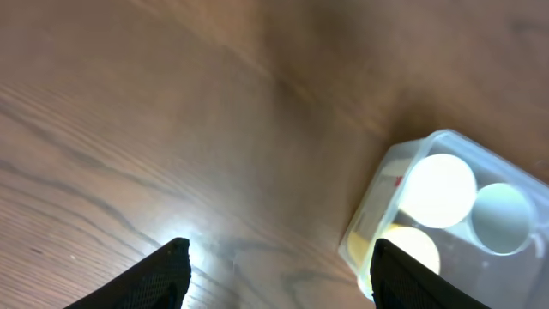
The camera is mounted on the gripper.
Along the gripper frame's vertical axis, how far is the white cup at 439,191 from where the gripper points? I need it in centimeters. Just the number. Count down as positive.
8.8

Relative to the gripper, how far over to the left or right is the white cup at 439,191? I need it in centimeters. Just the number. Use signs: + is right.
16.9

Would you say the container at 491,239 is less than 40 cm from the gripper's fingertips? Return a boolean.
True

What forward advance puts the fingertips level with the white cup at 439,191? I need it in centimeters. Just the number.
17.0

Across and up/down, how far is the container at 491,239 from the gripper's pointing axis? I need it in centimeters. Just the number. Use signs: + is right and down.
[23.3, 14.2]

